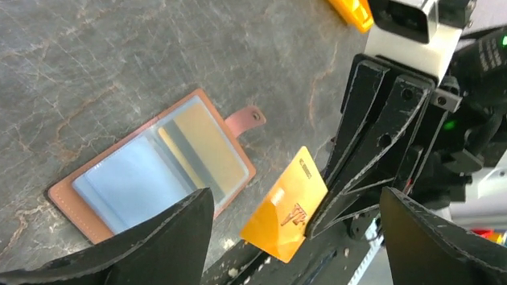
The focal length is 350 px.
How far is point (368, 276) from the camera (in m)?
0.503
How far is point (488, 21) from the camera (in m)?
0.633
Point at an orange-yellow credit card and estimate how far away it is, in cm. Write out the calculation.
Pixel: (273, 231)
Opposite edges: (262, 250), (318, 172)
Size in the image = √((318 - 262)² + (250 - 172)²) = 96 px
True size ≈ 5.5 cm
Distance from the camera = focal length · true size / size in the image = 350 · 5.5 / 96 = 20.1 cm
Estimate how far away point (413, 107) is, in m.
0.222
